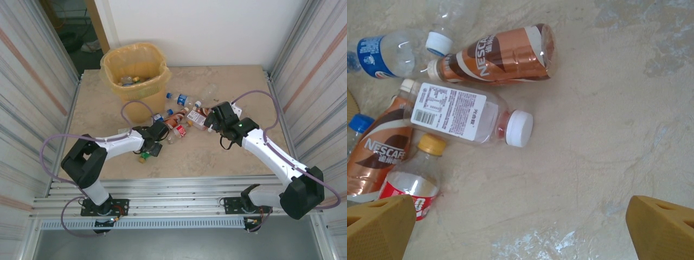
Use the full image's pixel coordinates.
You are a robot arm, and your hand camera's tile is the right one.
Q1. Say whether the blue-labelled bottle at pixel <385, 54> is located less than 460 mm from the camera that shot this.
A1. Yes.

Q2. Checking: how far is point <490, 43> from my camera right now in mm? No need to be exact.
A2. It's roughly 225 mm from the lens.

Q3. What depth does the camera see point <657, 99> at in mm? No need to be exact.
A3. Close to 227 mm.

Q4. Could you estimate how far the yellow cap at pixel <431, 145> is from the camera in mm? No need to be exact.
A4. Depth: 249 mm.

Q5. Range to point <427, 219> in mm? No need to be exact.
A5. About 282 mm.

